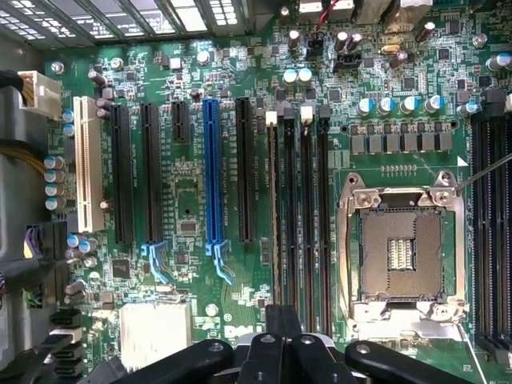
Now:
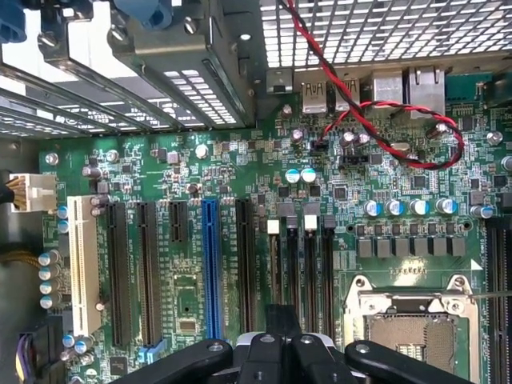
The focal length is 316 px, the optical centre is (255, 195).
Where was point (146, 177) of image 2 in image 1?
[150, 84]
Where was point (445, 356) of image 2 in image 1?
[433, 248]
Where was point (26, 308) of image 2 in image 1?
[32, 209]
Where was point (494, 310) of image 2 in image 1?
[478, 202]
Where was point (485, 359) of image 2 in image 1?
[469, 250]
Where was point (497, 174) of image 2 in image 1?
[481, 75]
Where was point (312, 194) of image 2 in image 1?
[308, 97]
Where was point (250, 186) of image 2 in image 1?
[249, 90]
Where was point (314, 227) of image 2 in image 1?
[310, 119]
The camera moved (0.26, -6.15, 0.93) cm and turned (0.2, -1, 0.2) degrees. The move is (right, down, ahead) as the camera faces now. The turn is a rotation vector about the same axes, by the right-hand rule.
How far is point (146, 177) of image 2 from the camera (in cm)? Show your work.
Match in image 1: (150, 84)
Lens distortion: small
Corrected for the turn = (150, 84) rotated by (-0.2, 1, -0.2) degrees = (156, 86)
Parallax in y = 86 - 177 = -91 px
Pixels from centre = 86 - 195 = -109 px
Depth = (focal length × move down - pixels from centre × move ahead) / parallax = (316 × (-6.15) - (-109) × 0.93) / (-91) = (-1943.4 - (-101.37)) / (-91) = -1842.03 / (-91) = 20.2 cm
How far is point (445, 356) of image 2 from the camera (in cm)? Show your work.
Match in image 1: (433, 248)
Lens distortion: small
Corrected for the turn = (433, 248) rotated by (-0.2, 1, -0.2) degrees = (441, 249)
Parallax in y = 249 - 356 = -107 px
Pixels from centre = 249 - 195 = 54 px
Depth = (focal length × move down - pixels from centre × move ahead) / parallax = (316 × (-6.15) - 54 × 0.93) / (-107) = (-1943.4 - 50.22) / (-107) = -1993.62 / (-107) = 18.6 cm
